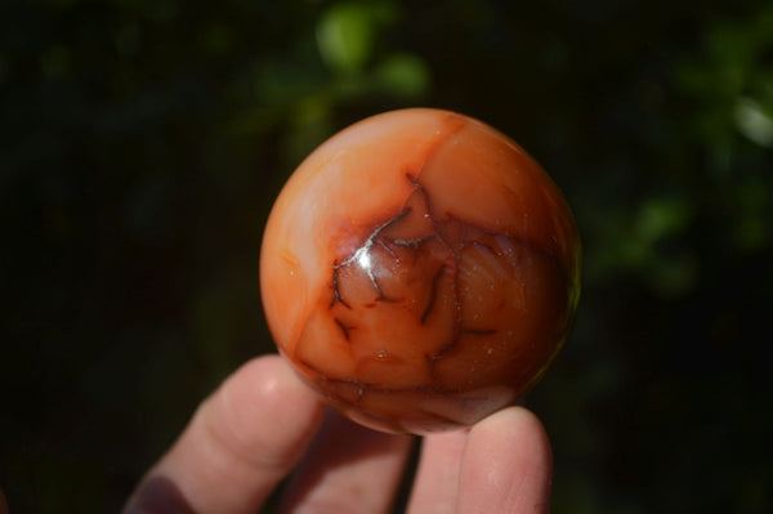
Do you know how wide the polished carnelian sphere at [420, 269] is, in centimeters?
5 centimeters
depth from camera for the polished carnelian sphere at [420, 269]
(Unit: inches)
8 inches
